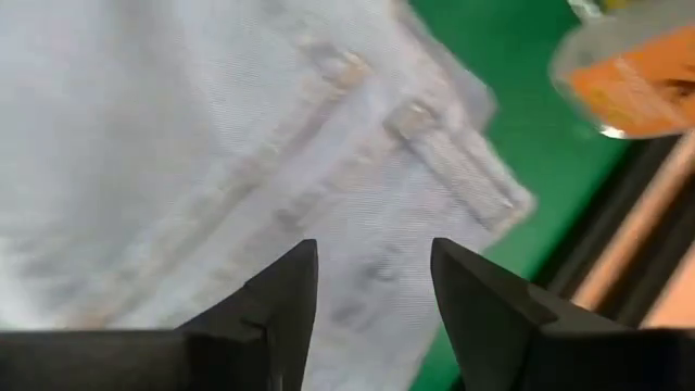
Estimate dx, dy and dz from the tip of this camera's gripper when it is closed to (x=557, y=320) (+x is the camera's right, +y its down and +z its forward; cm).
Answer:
(2.5, 0.3, -4.9)

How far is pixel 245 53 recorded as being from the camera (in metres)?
0.189

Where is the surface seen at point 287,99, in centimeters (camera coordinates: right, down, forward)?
(-3.3, -5.3, 19.2)

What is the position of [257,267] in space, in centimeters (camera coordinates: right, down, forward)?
(-4.9, 3.8, 19.2)

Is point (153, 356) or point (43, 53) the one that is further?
point (43, 53)

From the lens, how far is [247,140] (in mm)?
188

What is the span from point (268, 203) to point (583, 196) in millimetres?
210

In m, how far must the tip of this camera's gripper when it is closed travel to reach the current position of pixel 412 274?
0.108

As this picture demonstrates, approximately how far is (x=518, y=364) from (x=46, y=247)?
20.9 cm

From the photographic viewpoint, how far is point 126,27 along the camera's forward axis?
6.90 inches

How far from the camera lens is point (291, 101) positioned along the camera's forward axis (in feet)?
0.631

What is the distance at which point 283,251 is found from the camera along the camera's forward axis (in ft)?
0.638

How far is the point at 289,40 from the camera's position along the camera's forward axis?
193mm

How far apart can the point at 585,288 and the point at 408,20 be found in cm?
20.6

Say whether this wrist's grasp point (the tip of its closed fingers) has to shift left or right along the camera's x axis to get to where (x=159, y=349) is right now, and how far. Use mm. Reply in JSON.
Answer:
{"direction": "left", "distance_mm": 29}

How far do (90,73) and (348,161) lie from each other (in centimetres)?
13.6

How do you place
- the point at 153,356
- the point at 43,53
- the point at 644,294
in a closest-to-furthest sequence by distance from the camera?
1. the point at 153,356
2. the point at 43,53
3. the point at 644,294

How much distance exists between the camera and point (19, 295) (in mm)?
167

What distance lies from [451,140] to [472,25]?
0.081 metres

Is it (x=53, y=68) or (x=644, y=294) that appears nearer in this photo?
(x=53, y=68)

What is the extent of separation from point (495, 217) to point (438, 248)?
0.454 feet

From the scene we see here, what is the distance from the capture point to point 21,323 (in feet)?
0.549

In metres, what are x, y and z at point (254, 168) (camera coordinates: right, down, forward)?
(-0.050, -0.015, 0.189)

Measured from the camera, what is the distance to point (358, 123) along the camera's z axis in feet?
0.655

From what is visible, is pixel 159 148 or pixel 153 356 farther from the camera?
pixel 159 148

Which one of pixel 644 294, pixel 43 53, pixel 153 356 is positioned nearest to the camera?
pixel 153 356

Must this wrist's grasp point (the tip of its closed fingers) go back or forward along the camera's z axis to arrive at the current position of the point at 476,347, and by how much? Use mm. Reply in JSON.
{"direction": "back", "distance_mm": 29}
